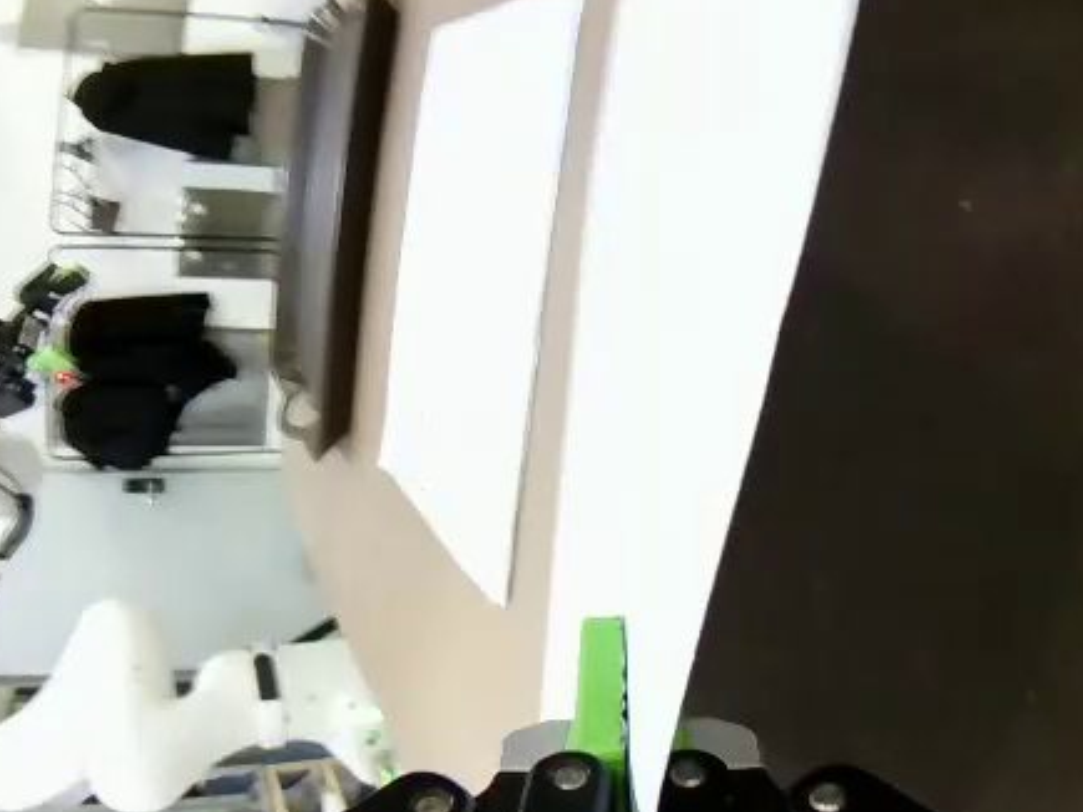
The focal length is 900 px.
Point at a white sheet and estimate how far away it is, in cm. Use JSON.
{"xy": [496, 90], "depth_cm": 45.1}
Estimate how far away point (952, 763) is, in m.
0.19
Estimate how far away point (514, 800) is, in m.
0.10
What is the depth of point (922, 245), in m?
0.20
